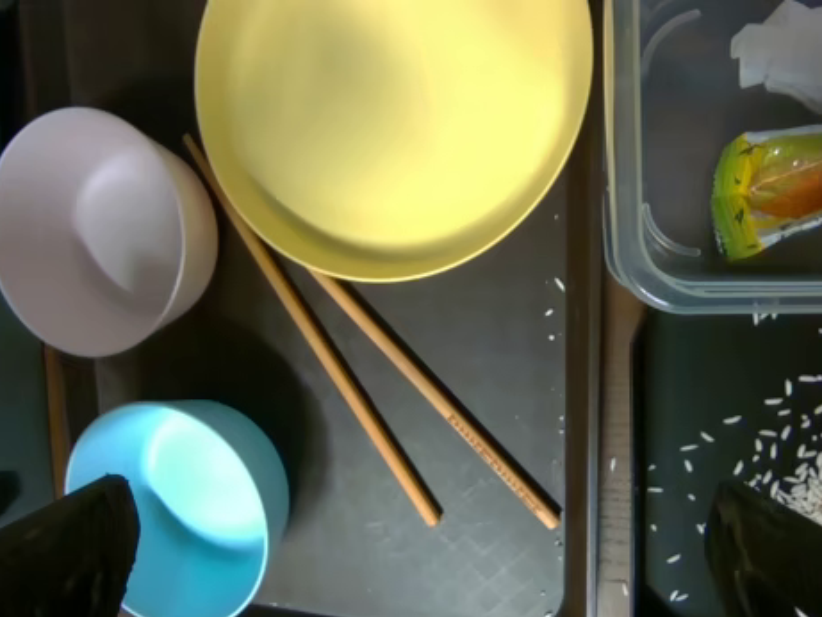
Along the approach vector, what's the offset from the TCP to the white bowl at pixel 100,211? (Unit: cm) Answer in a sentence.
The approach-axis offset between the TCP and the white bowl at pixel 100,211 is 24.7 cm.
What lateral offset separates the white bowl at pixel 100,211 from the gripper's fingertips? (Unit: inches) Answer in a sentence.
Taken left-right from the claw, the white bowl at pixel 100,211 is located 7.0 in left.
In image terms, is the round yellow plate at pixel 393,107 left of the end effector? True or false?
true
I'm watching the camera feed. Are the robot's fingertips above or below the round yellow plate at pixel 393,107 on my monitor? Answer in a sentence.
In the 2D image, the robot's fingertips are below the round yellow plate at pixel 393,107.
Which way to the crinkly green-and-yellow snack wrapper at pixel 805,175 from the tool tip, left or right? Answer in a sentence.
To center on the crinkly green-and-yellow snack wrapper at pixel 805,175, the arm must translate right.
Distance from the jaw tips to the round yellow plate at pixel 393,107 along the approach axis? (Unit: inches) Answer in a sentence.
Along the gripper's pointing direction, the round yellow plate at pixel 393,107 lies ahead of the fingertips by 8.6 in.
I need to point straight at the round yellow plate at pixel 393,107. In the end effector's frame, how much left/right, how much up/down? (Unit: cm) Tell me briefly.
You'd move 1.1 cm left and 4.8 cm up.
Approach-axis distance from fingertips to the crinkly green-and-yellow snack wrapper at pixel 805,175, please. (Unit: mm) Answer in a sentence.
Measured along the approach axis, the fingertips are short of the crinkly green-and-yellow snack wrapper at pixel 805,175 by 150 mm.
